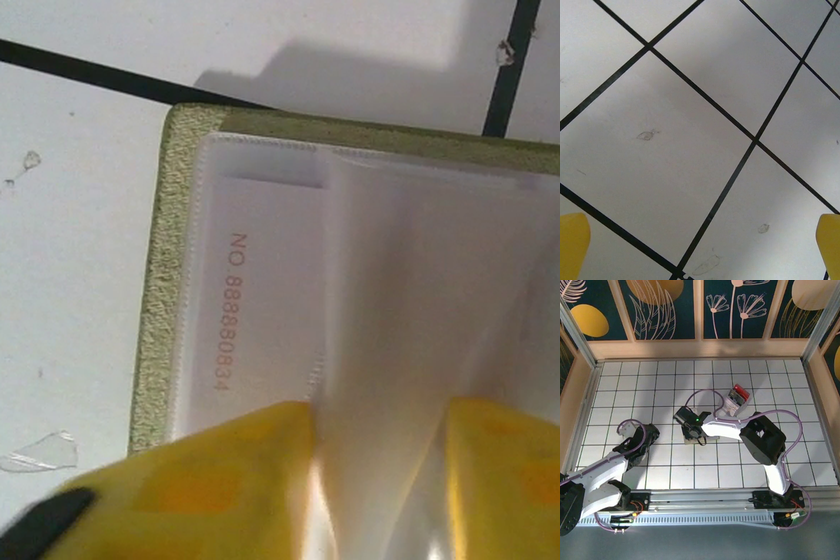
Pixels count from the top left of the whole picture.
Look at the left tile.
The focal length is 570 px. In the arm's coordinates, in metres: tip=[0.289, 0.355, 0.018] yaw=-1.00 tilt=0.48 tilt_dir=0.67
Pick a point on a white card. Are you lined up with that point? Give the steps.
White card: at (252, 303)
Spot straight below the gripper: (376, 431)
Gap right in the image ≈ -0.022 m
Gap up in the image ≈ 0.021 m
Image right, in the arm's axes = (cos(yaw), sin(yaw)) = (cos(-1.00), sin(-1.00)) = (0.540, -0.841)
Image up, in the arm's axes = (-sin(yaw), cos(yaw)) = (0.841, 0.540)
Move = gap right × image right + gap up × image up = -0.022 × (0.540, -0.841) + 0.021 × (0.841, 0.540) = (0.006, 0.030) m
Target = tip + move = (0.289, 0.355) + (0.006, 0.030) = (0.295, 0.385) m
Length of the move = √(0.006² + 0.030²) = 0.031 m
Lined up (within 0.02 m)? 0.031 ≥ 0.02, so no
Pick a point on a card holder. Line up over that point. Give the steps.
Card holder: at (155, 303)
Spot straight below the gripper: (376, 431)
Gap right in the image ≈ -0.040 m
Gap up in the image ≈ 0.021 m
Image right, in the arm's axes = (cos(yaw), sin(yaw)) = (cos(-1.00), sin(-1.00)) = (0.540, -0.841)
Image up, in the arm's axes = (-sin(yaw), cos(yaw)) = (0.841, 0.540)
Move = gap right × image right + gap up × image up = -0.040 × (0.540, -0.841) + 0.021 × (0.841, 0.540) = (-0.004, 0.045) m
Target = tip + move = (0.289, 0.355) + (-0.004, 0.045) = (0.285, 0.400) m
Length of the move = √((-0.004)² + 0.045²) = 0.045 m
Lined up before the move (within 0.02 m)? 0.045 ≥ 0.02, so no
